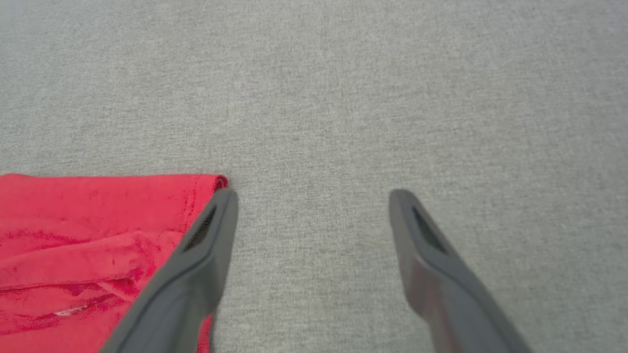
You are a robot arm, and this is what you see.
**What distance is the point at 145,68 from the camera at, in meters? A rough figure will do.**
roughly 0.28 m

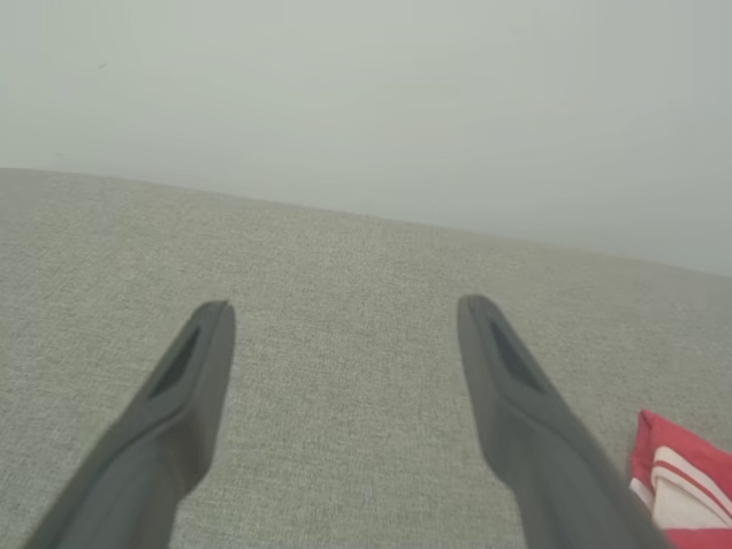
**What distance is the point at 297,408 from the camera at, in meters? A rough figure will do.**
roughly 0.27 m

